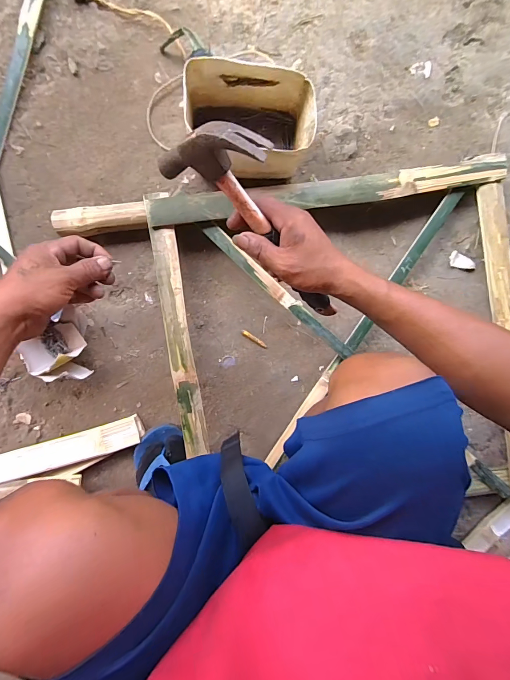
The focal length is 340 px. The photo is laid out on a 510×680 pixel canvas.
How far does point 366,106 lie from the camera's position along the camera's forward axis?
61.5 cm

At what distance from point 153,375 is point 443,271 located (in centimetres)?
58.4

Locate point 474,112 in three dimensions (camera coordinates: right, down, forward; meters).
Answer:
(0.413, -0.428, 0.641)

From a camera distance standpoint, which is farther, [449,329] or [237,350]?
[237,350]

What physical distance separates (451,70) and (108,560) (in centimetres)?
88.6

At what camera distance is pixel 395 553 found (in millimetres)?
254

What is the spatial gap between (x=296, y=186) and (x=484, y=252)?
1.203ft

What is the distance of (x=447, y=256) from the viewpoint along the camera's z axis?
0.645 meters

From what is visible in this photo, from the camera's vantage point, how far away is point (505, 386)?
0.311 meters

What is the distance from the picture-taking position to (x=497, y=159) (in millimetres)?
584

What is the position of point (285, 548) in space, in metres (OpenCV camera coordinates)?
(0.027, 0.187, 0.306)

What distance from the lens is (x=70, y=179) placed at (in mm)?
594

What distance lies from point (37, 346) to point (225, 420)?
0.360 metres

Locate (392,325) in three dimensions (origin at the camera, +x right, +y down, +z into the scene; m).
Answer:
(0.144, -0.015, 0.358)

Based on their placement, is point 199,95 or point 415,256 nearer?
point 199,95

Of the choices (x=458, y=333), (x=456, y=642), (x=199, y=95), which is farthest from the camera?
(x=199, y=95)

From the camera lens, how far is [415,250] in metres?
0.609

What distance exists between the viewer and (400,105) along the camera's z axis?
62.6 cm

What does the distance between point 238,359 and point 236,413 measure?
0.105m

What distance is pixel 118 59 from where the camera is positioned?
585 millimetres

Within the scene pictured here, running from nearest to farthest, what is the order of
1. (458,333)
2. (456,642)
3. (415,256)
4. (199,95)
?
1. (456,642)
2. (458,333)
3. (199,95)
4. (415,256)

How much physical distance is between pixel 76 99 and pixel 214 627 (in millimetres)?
766
